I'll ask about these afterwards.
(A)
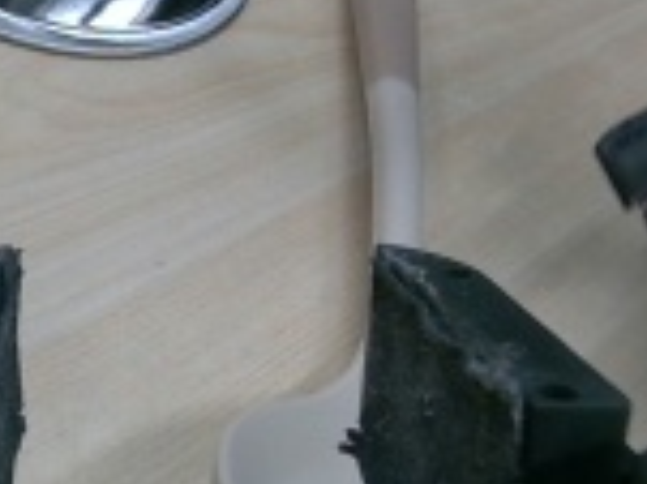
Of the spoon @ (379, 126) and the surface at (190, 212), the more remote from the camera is the spoon @ (379, 126).
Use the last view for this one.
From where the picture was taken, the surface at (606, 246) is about 32.7 cm away.
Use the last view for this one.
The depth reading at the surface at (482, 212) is 30.8 cm.
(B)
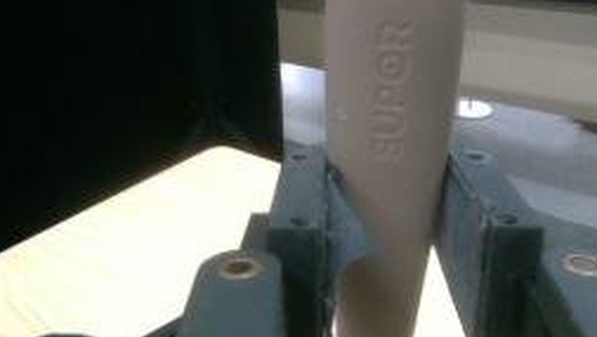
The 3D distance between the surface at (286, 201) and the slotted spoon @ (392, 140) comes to 2.2 cm.
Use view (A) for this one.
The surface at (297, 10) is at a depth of 33.9 cm.
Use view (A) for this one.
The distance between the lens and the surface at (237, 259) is 24.5 cm.
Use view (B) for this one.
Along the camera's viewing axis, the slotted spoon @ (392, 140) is 8.8 cm out.
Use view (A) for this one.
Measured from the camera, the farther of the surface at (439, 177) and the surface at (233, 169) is the surface at (439, 177).
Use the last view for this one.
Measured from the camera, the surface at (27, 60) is 130.0 cm away.
